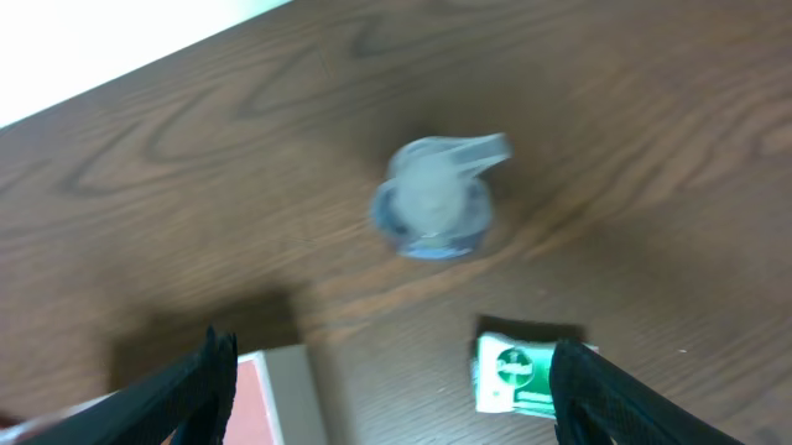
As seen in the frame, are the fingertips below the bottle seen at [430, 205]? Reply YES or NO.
YES.
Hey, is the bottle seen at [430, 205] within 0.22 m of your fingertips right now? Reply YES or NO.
YES.
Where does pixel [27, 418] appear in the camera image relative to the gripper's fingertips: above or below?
Below.
